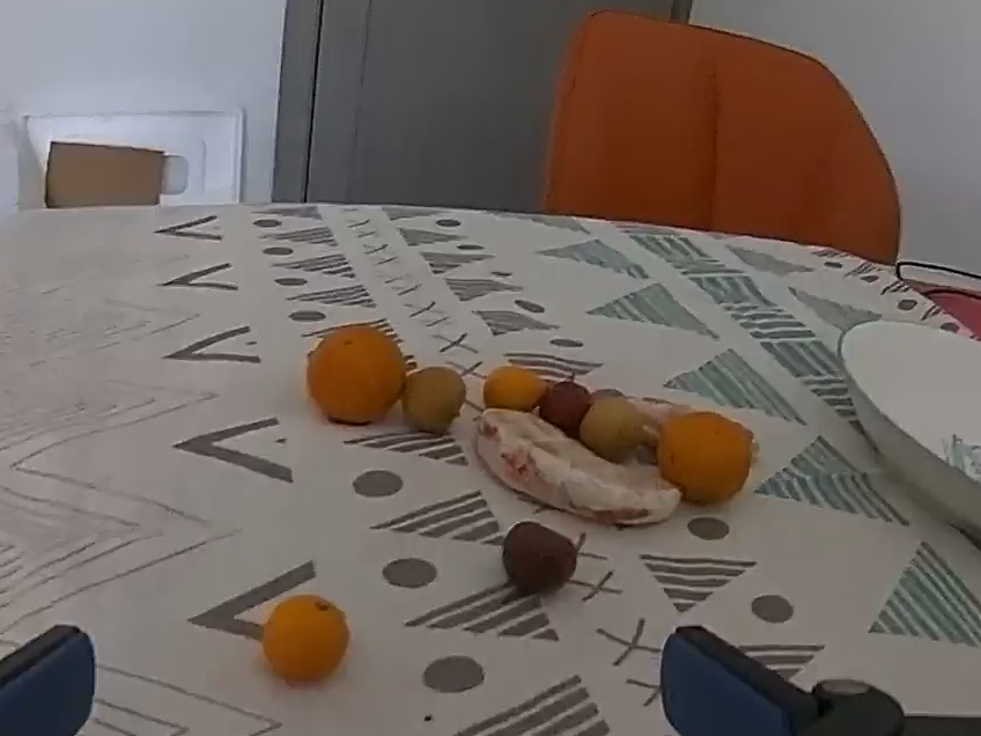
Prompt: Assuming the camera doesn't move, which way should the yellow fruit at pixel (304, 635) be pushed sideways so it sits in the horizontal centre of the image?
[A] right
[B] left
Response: A

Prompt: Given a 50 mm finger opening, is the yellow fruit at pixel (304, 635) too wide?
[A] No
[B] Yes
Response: A

